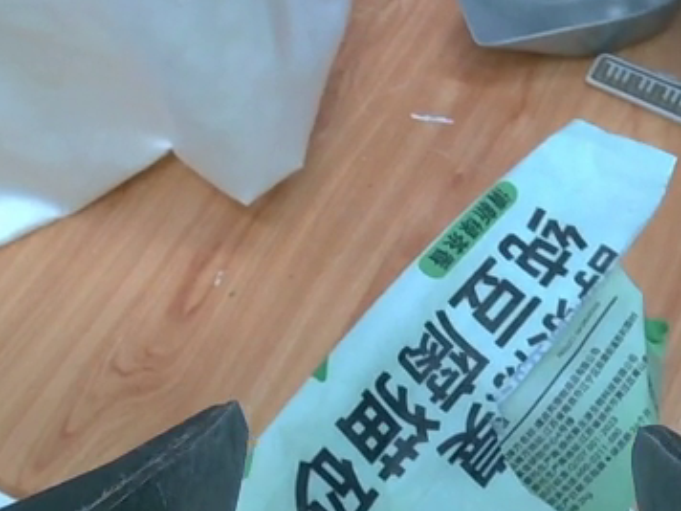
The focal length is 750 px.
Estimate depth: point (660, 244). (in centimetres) 38.0
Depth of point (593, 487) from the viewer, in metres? 0.258
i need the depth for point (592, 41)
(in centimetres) 43.9
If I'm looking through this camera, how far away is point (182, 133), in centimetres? 37.0
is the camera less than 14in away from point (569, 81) nope
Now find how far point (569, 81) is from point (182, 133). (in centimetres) 23.0
